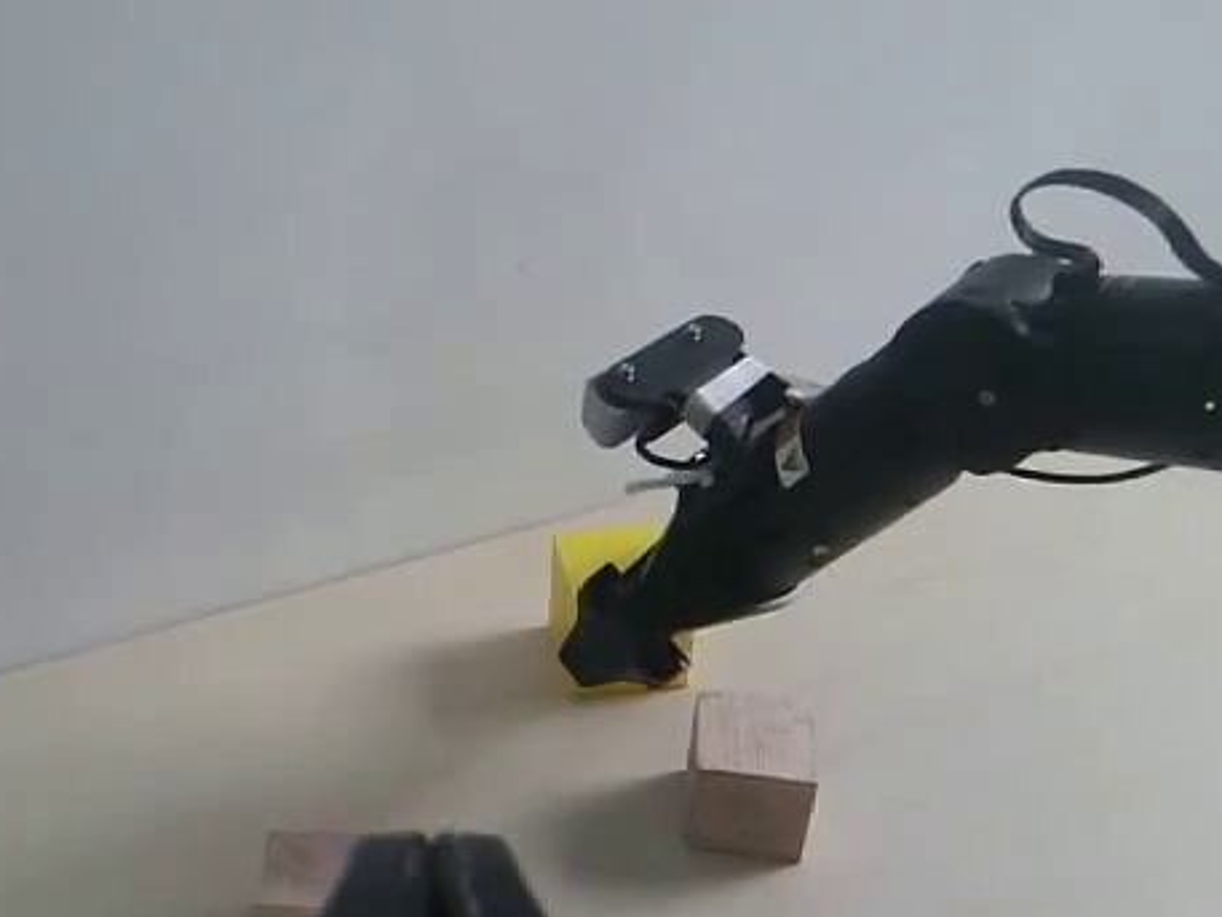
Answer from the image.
[request] Getting the medium-small cube @ (758, 773) to the tiny cube @ (298, 883) means moving it which way on screen, right or left?
[reply] left
[request] Is the medium-small cube @ (758, 773) too big across to fit between gripper fingers set to 3 cm?
[reply] yep
